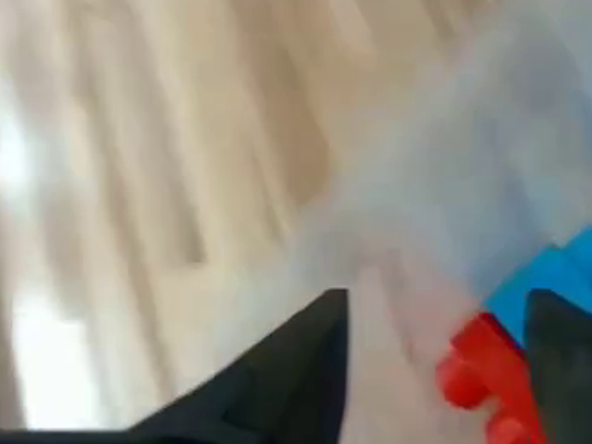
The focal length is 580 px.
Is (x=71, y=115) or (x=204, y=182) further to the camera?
(x=71, y=115)

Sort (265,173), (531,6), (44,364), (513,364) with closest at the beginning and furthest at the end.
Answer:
(513,364) → (531,6) → (265,173) → (44,364)

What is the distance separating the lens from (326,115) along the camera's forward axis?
32.0 cm

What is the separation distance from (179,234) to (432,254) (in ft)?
0.51

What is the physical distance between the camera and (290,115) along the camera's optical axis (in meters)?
0.33

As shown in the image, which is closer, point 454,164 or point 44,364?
point 454,164

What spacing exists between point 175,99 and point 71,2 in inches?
5.13

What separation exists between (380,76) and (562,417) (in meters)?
0.25

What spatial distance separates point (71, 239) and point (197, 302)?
0.11 meters

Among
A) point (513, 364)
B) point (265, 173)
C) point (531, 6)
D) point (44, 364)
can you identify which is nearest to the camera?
point (513, 364)

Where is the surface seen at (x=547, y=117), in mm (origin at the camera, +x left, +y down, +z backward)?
(-118, -49, -259)

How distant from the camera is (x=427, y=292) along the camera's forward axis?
276 millimetres

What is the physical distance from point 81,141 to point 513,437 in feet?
1.07

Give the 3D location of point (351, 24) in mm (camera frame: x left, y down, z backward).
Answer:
(-31, -110, -321)

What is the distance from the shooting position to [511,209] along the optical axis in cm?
26.2

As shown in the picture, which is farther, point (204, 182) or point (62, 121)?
point (62, 121)

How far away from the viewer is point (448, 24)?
0.957 feet

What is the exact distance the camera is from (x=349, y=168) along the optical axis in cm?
30.8

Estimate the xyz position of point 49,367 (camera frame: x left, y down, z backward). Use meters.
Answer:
(0.150, 0.090, -0.390)

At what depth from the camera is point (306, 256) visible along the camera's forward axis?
0.31 meters

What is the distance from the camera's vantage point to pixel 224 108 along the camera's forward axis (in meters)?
0.35

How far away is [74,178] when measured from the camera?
406 mm

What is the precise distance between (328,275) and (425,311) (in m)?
0.06
